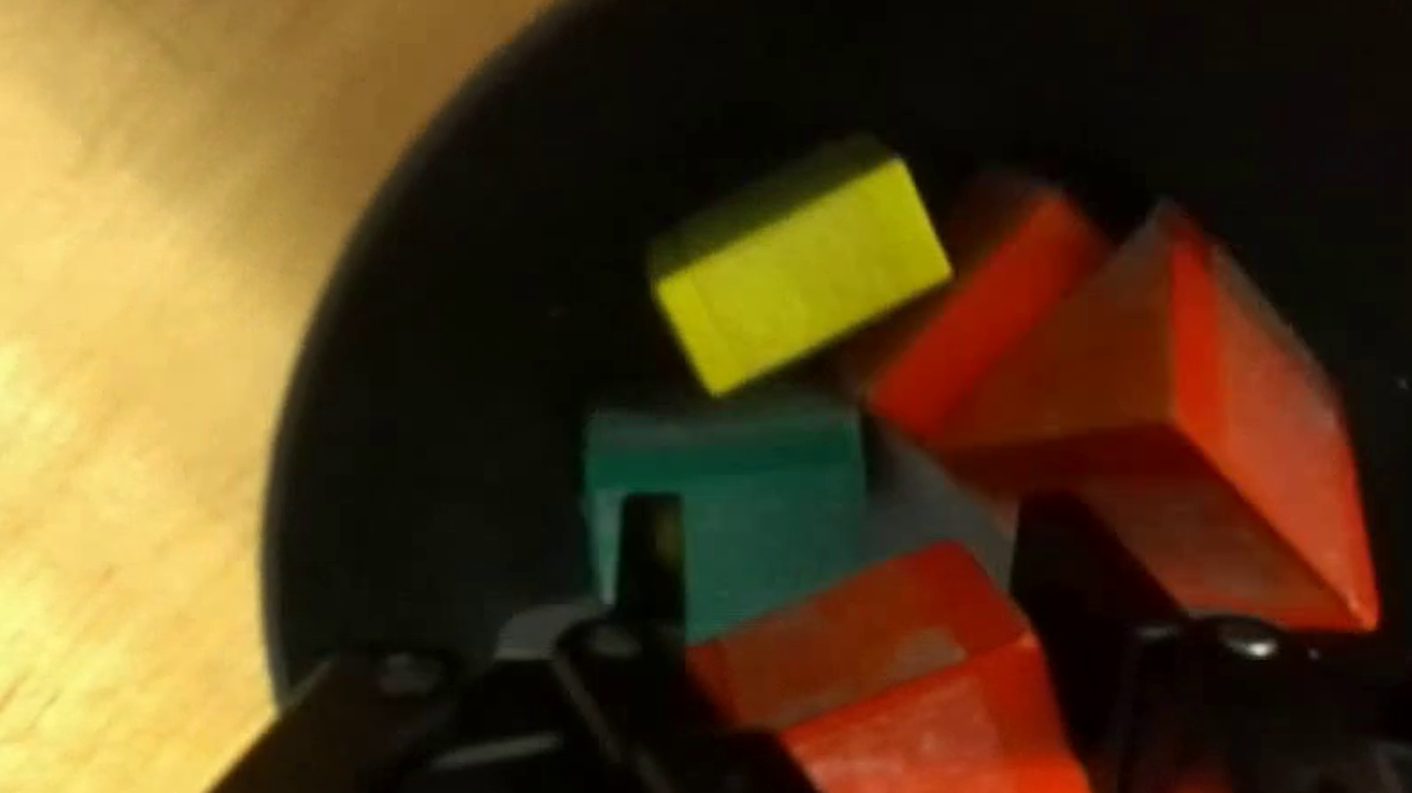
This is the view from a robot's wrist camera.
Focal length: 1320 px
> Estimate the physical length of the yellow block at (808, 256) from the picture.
I'd put the yellow block at (808, 256) at 3.6 centimetres.
